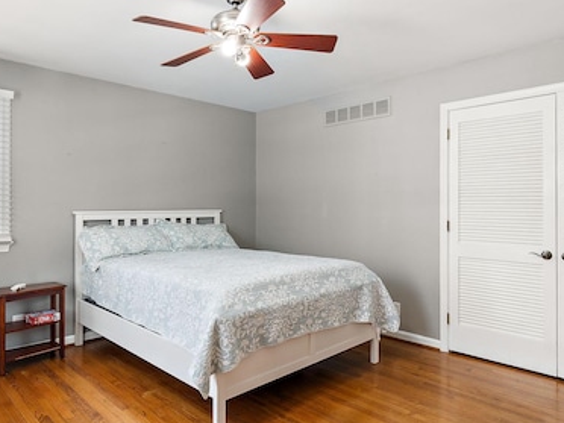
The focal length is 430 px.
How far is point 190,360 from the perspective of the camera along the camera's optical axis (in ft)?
8.44

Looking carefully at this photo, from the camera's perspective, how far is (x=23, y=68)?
3.62m

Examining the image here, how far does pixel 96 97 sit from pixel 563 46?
3.98 m

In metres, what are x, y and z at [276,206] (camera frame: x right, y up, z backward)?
(-0.07, 0.06, -5.32)

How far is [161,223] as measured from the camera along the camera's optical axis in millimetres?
4368

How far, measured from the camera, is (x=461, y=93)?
12.2 ft

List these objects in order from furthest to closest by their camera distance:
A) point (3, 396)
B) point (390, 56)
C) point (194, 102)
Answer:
point (194, 102) → point (390, 56) → point (3, 396)

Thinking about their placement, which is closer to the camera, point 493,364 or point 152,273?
point 152,273

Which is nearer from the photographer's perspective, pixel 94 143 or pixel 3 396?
pixel 3 396

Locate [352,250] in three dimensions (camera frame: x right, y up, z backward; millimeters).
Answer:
(731, -408, -4531)

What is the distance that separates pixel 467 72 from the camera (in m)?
3.68

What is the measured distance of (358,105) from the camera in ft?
14.5

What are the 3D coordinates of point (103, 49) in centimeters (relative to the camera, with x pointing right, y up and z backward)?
(-142, 129, -334)

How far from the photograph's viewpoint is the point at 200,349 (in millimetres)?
2342

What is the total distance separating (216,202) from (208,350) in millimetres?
2996

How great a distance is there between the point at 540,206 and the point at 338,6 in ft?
7.05

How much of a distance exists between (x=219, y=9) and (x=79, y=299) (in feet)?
9.25

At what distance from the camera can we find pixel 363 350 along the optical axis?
3889 mm

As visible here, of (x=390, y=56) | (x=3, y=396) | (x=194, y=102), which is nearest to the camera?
(x=3, y=396)

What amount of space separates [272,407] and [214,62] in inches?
109

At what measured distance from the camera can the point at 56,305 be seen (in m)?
3.71

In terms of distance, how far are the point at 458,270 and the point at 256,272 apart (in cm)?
191

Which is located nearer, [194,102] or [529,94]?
[529,94]
